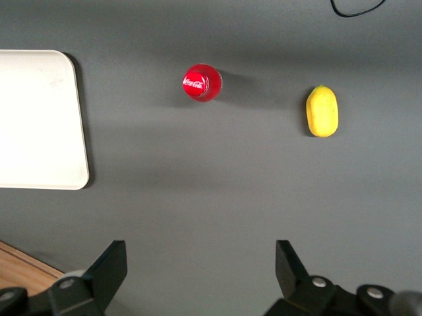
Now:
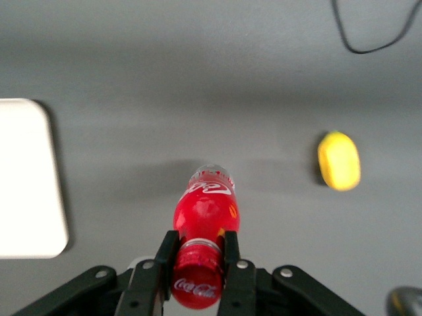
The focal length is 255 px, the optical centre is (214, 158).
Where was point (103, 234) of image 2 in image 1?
[119, 173]
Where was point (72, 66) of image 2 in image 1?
[96, 23]
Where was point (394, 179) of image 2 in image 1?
[372, 132]
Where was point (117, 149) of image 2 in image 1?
[133, 98]
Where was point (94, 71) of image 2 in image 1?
[115, 28]
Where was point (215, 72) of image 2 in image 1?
[219, 31]
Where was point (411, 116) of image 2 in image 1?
[389, 75]
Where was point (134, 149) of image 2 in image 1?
[148, 98]
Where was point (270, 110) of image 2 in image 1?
[265, 66]
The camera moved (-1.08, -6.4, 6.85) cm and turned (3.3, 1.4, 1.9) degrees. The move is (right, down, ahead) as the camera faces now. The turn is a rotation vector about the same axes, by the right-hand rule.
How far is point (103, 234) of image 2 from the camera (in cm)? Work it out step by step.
In image 1: (119, 173)
Lens distortion: small
Corrected for the turn = (119, 173) rotated by (-3.3, -1.4, -1.9) degrees = (112, 191)
Disparity in y = 191 - 234 = -43 px
Pixels from centre = 191 - 158 = 33 px
Depth = (focal length · move down - pixels from centre · move ahead) / disparity = (255 · (-6.4) - 33 · 6.85) / (-43) = (-1632 - 226.05) / (-43) = -1858.05 / (-43) = 43.2 cm
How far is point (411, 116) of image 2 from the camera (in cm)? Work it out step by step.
In image 1: (389, 75)
Lens distortion: small
Corrected for the turn = (389, 75) rotated by (-3.3, -1.4, -1.9) degrees = (375, 87)
Disparity in x = 375 - 411 = -36 px
Pixels from centre = 375 - 214 = 161 px
Depth = (focal length · move right - pixels from centre · move ahead) / disparity = (255 · (-1.08) - 161 · 6.85) / (-36) = (-275.4 - 1102.85) / (-36) = -1378.25 / (-36) = 38.3 cm
